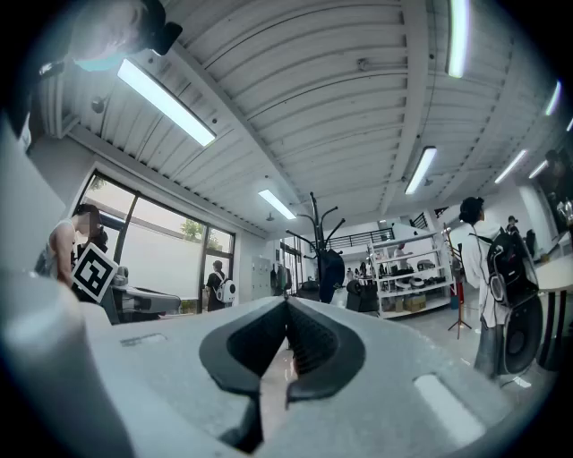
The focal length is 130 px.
Query: Can you see a coat stand?
Result: yep
Query: Compared with pixel x=278, y=108, is pixel x=318, y=124 farther from the camera?
Result: yep
